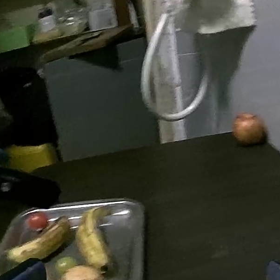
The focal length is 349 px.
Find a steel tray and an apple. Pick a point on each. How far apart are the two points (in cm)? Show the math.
Steel tray: at (136, 262), depth ≈ 40.1 cm
Apple: at (250, 130), depth ≈ 64.5 cm
Difference in the image plane ≈ 27.8 cm
Depth difference = 64.5 − 40.1 = 24.4 cm
Straight-line distance = √(difference in the image plane² + depth difference²) = √(27.8² + 24.4²) = 37.0 cm
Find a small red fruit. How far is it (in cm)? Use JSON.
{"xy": [38, 221], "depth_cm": 48.5}
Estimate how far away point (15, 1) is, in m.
1.81
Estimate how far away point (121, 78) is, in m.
1.28
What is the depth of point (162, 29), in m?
0.74
